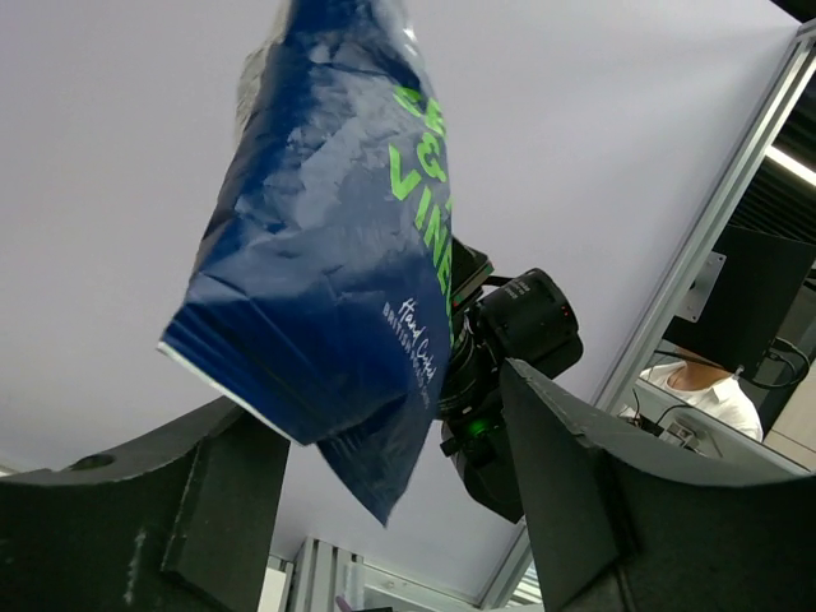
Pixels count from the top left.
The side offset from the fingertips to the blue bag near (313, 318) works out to 1.5 centimeters left.
